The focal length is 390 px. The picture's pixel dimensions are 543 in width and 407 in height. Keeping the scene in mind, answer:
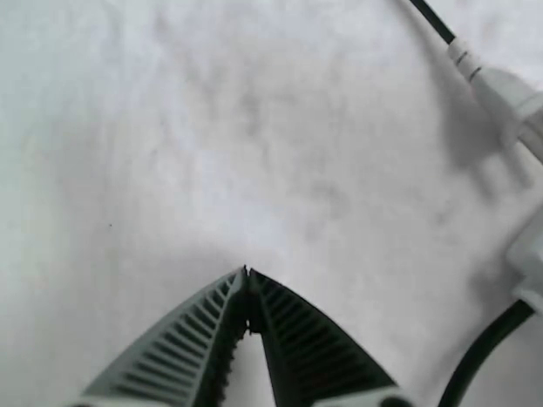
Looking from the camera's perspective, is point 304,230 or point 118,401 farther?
point 304,230

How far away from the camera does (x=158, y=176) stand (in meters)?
0.154

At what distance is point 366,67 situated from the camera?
0.484 feet

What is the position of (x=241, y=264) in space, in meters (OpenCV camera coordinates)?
(-0.011, 0.022, 0.143)

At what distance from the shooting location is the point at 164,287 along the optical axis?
14.6cm

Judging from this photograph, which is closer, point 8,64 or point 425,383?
point 425,383

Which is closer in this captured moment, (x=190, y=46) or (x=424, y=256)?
(x=424, y=256)

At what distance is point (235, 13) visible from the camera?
0.528 ft

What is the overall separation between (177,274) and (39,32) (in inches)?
4.99

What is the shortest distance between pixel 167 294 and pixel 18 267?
0.064m

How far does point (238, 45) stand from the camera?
158mm

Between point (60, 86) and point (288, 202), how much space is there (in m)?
0.111

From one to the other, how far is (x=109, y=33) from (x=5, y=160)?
0.070 m

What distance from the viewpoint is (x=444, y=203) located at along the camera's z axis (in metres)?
0.134

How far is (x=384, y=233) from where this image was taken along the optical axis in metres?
0.136

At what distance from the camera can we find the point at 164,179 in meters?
0.154

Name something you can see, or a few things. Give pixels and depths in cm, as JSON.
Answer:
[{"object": "white plug", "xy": [507, 92], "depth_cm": 12.2}]

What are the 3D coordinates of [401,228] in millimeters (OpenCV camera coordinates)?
(45, 9, 135)
